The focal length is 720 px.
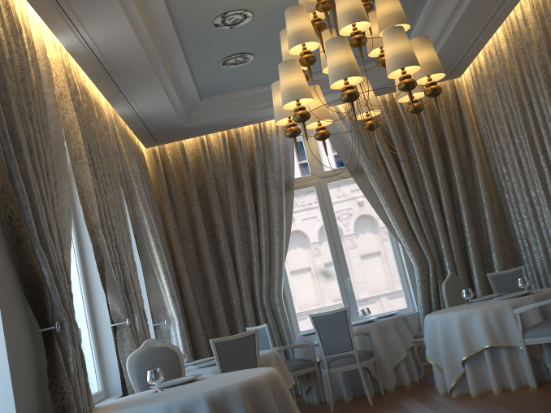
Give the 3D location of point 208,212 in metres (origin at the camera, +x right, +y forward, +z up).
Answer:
(-1.03, 11.03, -0.09)

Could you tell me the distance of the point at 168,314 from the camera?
9563 mm

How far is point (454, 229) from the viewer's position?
423 inches

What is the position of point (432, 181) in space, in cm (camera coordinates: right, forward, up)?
(239, 1111, 38)

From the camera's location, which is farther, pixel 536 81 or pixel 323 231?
pixel 323 231

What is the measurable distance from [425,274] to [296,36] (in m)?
5.70

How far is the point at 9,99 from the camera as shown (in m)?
4.79

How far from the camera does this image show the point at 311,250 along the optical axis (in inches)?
695

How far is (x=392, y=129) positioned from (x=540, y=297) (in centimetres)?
435

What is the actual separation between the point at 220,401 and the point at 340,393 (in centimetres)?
471

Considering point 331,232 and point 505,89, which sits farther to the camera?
point 331,232

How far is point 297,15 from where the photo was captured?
5802mm

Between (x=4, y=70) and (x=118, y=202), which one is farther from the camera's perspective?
(x=118, y=202)

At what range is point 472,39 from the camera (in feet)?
30.8

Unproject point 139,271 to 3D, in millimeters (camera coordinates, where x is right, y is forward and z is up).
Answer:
(-1819, 9580, -862)

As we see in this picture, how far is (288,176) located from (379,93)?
6.13ft

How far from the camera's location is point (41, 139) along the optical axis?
5.45 m

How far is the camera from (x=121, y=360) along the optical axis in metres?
7.01

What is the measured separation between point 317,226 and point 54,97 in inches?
471

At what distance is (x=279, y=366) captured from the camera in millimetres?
7700

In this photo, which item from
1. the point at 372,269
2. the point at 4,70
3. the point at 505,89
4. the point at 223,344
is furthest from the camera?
the point at 372,269

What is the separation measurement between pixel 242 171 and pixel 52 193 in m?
5.72

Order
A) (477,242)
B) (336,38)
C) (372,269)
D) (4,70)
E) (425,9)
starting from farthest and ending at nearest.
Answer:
(372,269)
(477,242)
(425,9)
(336,38)
(4,70)
